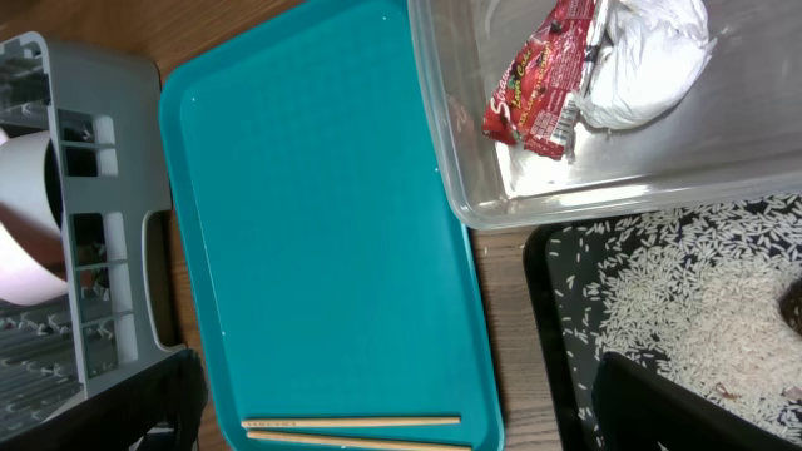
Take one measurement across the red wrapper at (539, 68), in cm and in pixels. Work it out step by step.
Physical size ~ 4.4 cm
Edges: (513, 60), (580, 82)
Size in pixels = sqrt((580 - 513)**2 + (82 - 60)**2) = 71 px
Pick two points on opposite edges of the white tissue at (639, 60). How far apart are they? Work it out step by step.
Physical size ~ 4.9 cm
Edges: (607, 49), (694, 80)
Size in pixels = sqrt((694 - 607)**2 + (80 - 49)**2) = 92 px
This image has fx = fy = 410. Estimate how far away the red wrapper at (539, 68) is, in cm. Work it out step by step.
Distance = focal length * physical size / size in pixels = 410 * 4.4 / 71 = 25.4 cm
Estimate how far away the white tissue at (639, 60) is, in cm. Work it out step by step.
Distance = focal length * physical size / size in pixels = 410 * 4.9 / 92 = 21.8 cm
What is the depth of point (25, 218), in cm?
35.0
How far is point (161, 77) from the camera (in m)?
0.45
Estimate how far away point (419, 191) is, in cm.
33.2
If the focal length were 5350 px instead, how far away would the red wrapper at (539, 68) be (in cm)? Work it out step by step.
Distance = focal length * physical size / size in pixels = 5350 * 4.4 / 71 = 331.5 cm
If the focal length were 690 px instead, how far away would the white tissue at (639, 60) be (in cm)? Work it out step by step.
Distance = focal length * physical size / size in pixels = 690 * 4.9 / 92 = 36.8 cm
